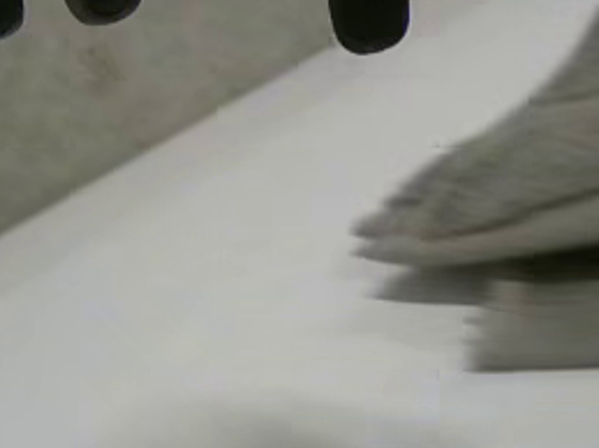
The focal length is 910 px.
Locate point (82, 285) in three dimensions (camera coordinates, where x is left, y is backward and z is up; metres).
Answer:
(0.109, -0.466, -0.031)

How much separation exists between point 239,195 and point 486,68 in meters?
0.174

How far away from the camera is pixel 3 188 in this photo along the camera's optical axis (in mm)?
658

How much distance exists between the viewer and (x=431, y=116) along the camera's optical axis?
503 millimetres

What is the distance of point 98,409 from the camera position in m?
0.329

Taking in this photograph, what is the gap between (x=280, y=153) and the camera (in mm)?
554

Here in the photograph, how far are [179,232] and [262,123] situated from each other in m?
0.190

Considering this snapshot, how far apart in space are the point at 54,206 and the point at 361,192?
0.316 m

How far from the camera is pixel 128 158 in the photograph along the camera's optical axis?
71.8 cm

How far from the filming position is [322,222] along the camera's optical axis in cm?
41.1

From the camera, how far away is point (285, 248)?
0.399m

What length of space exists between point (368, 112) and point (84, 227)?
0.191 metres

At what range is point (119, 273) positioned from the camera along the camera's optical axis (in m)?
0.461

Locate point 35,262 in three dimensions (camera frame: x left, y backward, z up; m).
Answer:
(0.154, -0.546, -0.023)

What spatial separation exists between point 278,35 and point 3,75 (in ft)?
0.822

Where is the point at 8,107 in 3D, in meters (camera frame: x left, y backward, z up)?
(0.204, -0.659, 0.082)

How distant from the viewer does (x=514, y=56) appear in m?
0.550
